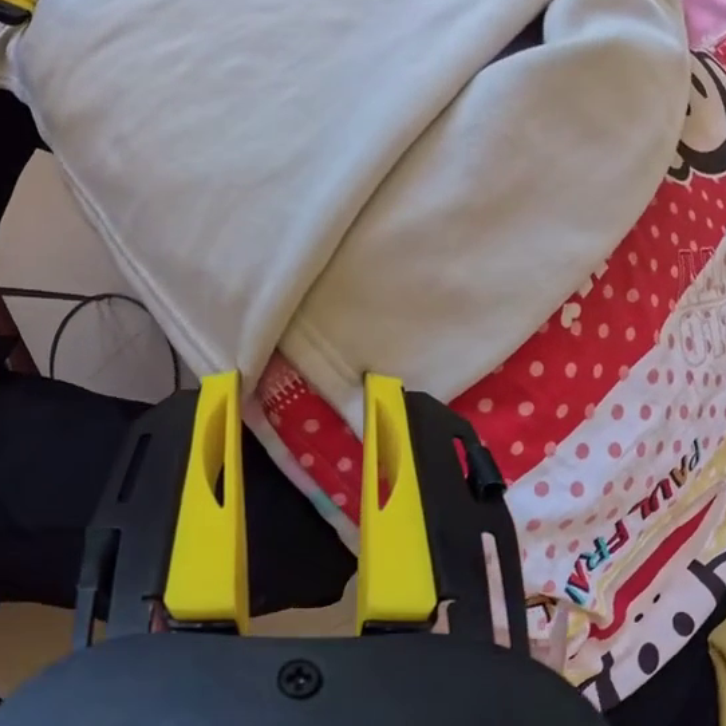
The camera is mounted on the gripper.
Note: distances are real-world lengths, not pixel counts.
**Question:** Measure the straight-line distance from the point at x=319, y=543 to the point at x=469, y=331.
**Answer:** approx 15.1 cm

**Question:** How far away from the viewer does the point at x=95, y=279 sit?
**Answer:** It's 74.6 cm away.

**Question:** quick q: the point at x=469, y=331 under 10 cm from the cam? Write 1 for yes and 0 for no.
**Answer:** 0

